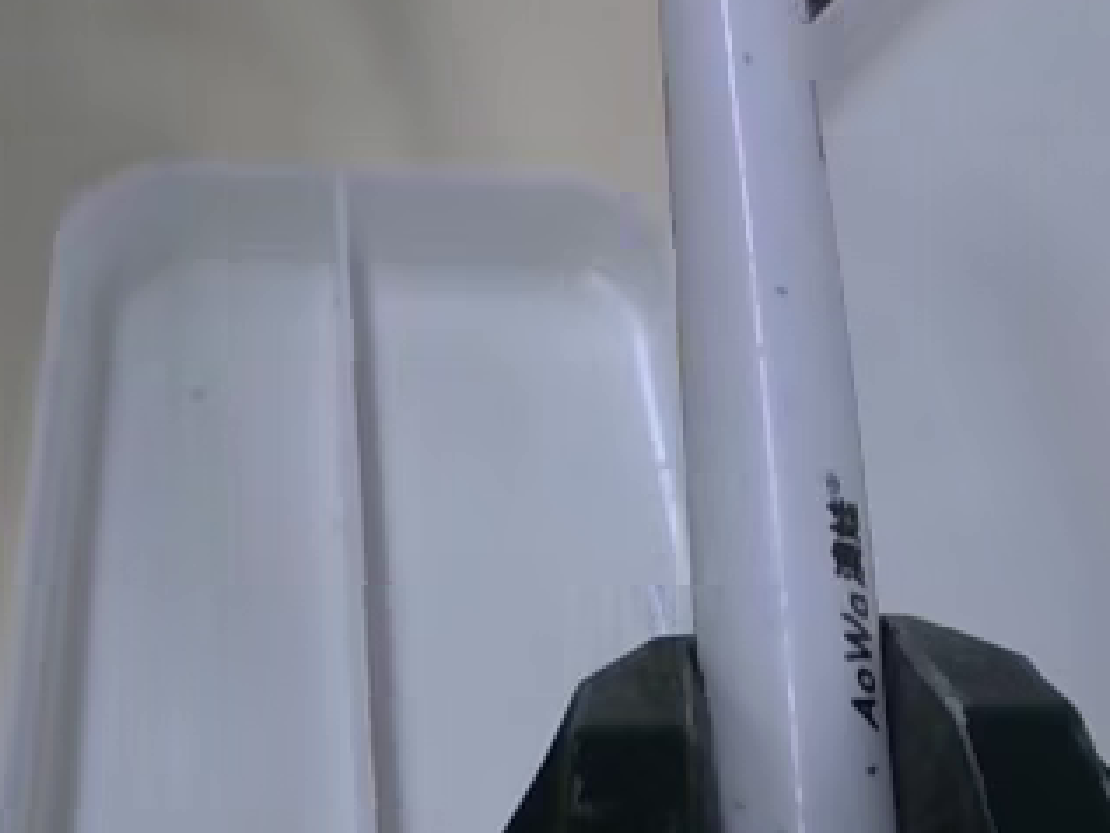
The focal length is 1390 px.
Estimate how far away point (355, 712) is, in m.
0.17
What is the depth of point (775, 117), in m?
0.11
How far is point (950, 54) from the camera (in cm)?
16.7
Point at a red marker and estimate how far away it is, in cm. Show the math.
Location: (765, 390)
Endpoints: (699, 636), (877, 624)
Size in the image = sqrt((877 - 699)^2 + (636 - 624)^2) = 178 px
Actual size ≈ 1.2 cm
Depth = focal length * actual size / size in the image = 1390 * 1.2 / 178 = 9.4 cm
